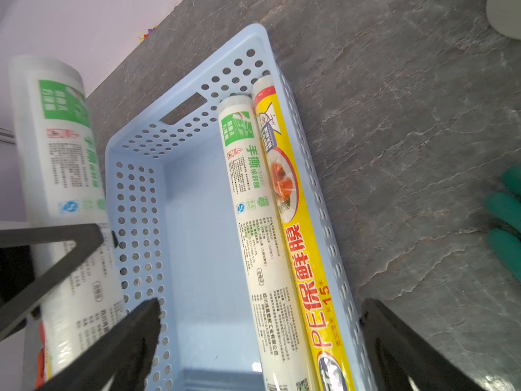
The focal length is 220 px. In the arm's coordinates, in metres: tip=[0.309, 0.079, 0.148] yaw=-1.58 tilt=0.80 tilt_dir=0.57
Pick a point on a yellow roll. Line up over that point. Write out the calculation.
Yellow roll: at (299, 253)
Spot straight below the gripper: (317, 278)
Gap right in the image ≈ -0.014 m
Gap up in the image ≈ 0.018 m
Image right, in the arm's axes = (cos(yaw), sin(yaw)) = (cos(-1.58), sin(-1.58)) = (-0.009, -1.000)
Image up, in the arm's axes = (-sin(yaw), cos(yaw)) = (1.000, -0.009)
Move = gap right × image right + gap up × image up = -0.014 × (-0.009, -1.000) + 0.018 × (1.000, -0.009) = (0.018, 0.014) m
Goal = tip + move = (0.309, 0.079) + (0.018, 0.014) = (0.327, 0.093) m
Distance to move = √(0.018² + 0.014²) = 0.023 m
Lined up before moving (within 0.02 m)? 0.023 ≥ 0.02, so no
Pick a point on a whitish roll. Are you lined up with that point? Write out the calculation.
Whitish roll: at (255, 220)
Spot straight below the gripper: (317, 278)
Gap right in the image ≈ -0.054 m
Gap up in the image ≈ 0.045 m
Image right, in the arm's axes = (cos(yaw), sin(yaw)) = (cos(-1.58), sin(-1.58)) = (-0.009, -1.000)
Image up, in the arm's axes = (-sin(yaw), cos(yaw)) = (1.000, -0.009)
Move = gap right × image right + gap up × image up = -0.054 × (-0.009, -1.000) + 0.045 × (1.000, -0.009) = (0.045, 0.054) m
Goal = tip + move = (0.309, 0.079) + (0.045, 0.054) = (0.354, 0.133) m
Distance to move = √(0.045² + 0.054²) = 0.070 m
Lined up (within 0.02 m)? 0.070 ≥ 0.02, so no
